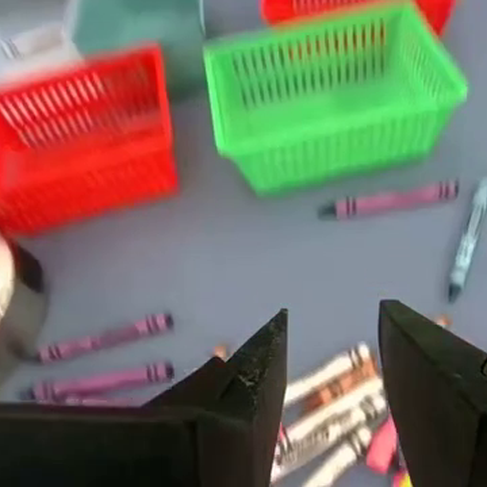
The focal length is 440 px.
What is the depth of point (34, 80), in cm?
32.4
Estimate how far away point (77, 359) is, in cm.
25.9
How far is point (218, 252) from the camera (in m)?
0.286
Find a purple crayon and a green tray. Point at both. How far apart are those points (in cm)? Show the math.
Purple crayon: pixel (348, 209), depth ≈ 28.5 cm
Green tray: pixel (338, 88), depth ≈ 35.0 cm
Gap in the image plane ≈ 10.2 cm
Depth gap = 35.0 - 28.5 = 6.5 cm
Straight-line distance = √(gap in the image plane² + depth gap²) = √(10.2² + 6.5²) = 12.1 cm
